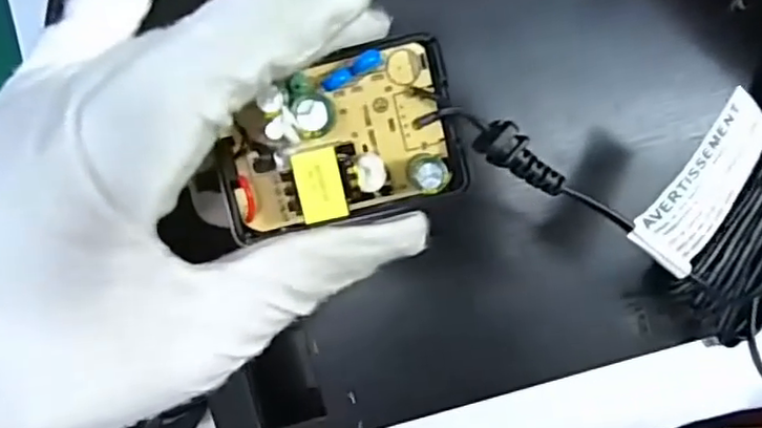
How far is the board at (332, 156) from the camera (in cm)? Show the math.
Opposite edges: (219, 181), (454, 127)
Physical size ~ 5.5 cm
Apparent size = sqrt((454 - 219)**2 + (181 - 127)**2) = 241 px
Focal length ~ 660 px
Depth = focal length * physical size / apparent size = 660 * 5.5 / 241 = 15.1 cm
